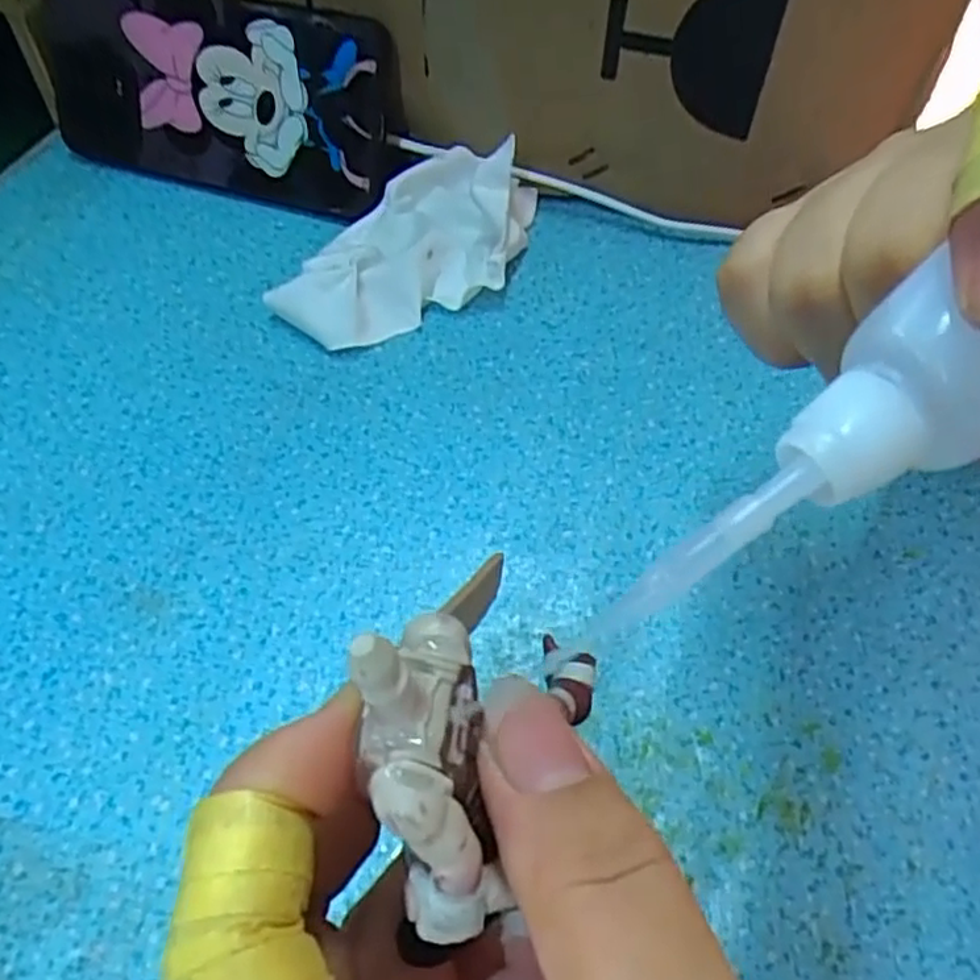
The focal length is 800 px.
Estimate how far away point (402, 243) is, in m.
0.292
